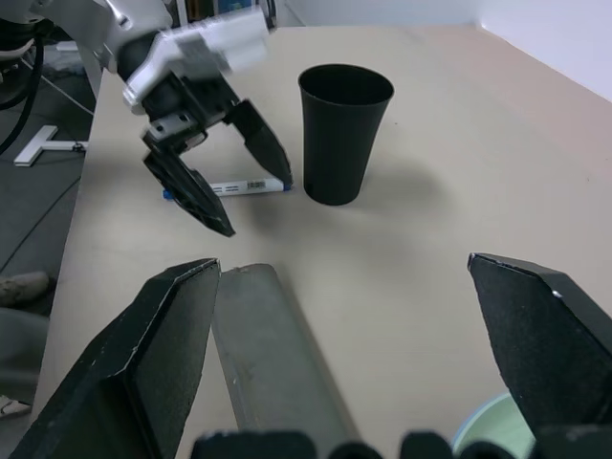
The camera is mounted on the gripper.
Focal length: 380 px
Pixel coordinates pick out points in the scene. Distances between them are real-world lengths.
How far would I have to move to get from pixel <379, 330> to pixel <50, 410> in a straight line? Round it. 10 in.
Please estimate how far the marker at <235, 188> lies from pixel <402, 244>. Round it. 7 in.
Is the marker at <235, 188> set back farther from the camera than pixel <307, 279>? Yes.
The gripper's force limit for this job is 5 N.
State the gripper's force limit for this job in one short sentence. The gripper's force limit is 5 N.
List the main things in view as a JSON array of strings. ["black cup", "white and blue marker", "robot arm with black gripper", "grey elongated object", "pale green round object", "table"]
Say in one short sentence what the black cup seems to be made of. The black cup seems to be made of plastic.
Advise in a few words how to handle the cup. Grip its sides gently, keeping it upright.
